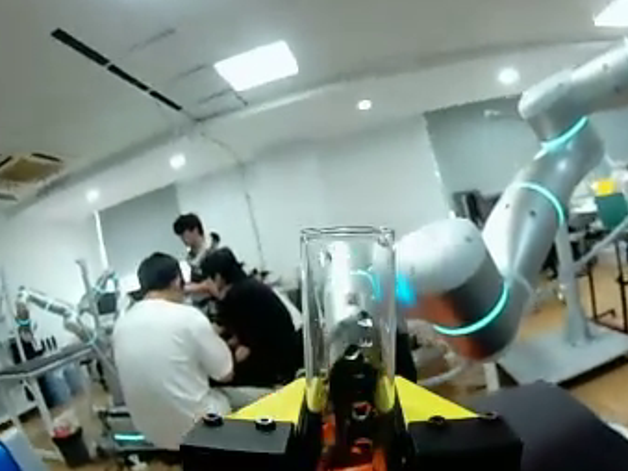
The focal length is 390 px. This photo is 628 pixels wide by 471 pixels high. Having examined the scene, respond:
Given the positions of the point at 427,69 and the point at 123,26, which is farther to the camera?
the point at 427,69

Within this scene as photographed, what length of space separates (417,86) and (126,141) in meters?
3.188

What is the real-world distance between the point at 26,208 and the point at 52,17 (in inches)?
133.49

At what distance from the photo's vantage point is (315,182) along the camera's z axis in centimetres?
518.8

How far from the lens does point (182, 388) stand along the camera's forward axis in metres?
1.294

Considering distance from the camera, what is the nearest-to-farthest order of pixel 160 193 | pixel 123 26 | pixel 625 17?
1. pixel 123 26
2. pixel 625 17
3. pixel 160 193

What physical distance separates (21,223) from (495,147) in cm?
670.9

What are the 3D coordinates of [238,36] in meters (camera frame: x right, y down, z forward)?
(-0.555, -1.389, 2.476)

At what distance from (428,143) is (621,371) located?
4060 millimetres

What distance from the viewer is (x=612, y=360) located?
1734mm

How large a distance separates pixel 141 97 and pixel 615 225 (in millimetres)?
3667

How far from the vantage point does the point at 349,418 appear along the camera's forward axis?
0.311 feet

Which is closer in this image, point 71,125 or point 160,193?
point 71,125

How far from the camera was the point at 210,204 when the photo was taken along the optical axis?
5413mm

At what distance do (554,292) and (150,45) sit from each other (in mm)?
4215

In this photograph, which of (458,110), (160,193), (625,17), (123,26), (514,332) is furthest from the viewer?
(160,193)

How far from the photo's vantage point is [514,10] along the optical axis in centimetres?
266.0

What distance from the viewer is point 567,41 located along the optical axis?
329.0cm

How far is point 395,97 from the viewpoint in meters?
4.285

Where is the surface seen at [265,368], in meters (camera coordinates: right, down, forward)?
(-0.272, 0.725, 2.068)

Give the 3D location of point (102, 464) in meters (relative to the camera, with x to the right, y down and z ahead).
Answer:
(-1.533, 1.602, 2.149)

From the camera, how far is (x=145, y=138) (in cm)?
384.4

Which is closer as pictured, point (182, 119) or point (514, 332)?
point (514, 332)
